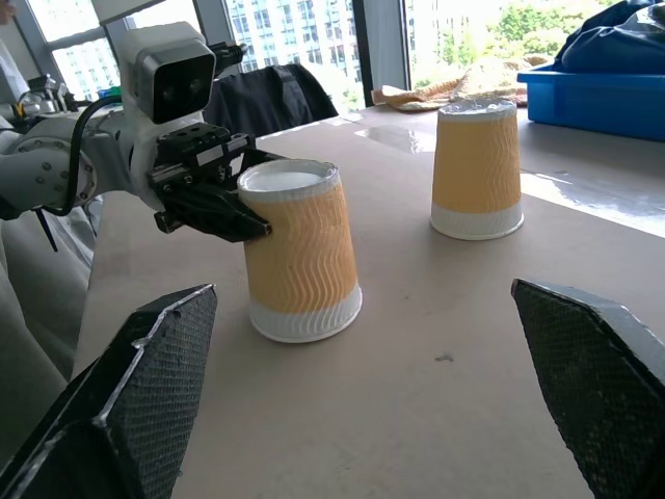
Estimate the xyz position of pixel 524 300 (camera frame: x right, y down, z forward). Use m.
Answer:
(0.046, 0.012, 0.096)

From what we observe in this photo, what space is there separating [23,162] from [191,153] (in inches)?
5.34

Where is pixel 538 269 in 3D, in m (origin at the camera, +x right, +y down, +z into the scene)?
(0.128, 0.012, 0.247)

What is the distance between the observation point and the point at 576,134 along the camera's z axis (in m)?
0.455

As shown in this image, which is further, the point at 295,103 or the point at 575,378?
the point at 295,103

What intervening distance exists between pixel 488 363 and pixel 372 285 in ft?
0.305

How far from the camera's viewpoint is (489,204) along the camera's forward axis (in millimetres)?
285

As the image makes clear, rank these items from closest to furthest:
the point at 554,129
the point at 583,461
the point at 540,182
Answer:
the point at 583,461 → the point at 540,182 → the point at 554,129

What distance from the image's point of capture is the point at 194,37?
0.240m

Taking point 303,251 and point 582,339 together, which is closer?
point 582,339

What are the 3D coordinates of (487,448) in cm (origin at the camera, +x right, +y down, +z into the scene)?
(6.2, 7.7, 15.7)

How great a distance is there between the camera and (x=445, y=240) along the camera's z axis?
0.300 m

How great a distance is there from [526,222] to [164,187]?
0.815ft

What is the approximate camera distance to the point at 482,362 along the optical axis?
195 millimetres

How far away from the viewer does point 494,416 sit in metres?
0.169

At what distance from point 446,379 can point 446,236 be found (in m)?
0.138

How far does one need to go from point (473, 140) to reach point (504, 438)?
7.42 inches

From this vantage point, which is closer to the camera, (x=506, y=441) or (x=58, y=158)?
(x=506, y=441)

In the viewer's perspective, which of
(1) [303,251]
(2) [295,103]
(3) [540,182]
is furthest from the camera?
(2) [295,103]

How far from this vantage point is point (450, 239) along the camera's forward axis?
0.300 metres

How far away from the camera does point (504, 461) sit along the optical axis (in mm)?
151

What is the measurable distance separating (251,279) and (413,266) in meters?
0.110

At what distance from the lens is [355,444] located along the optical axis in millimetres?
171
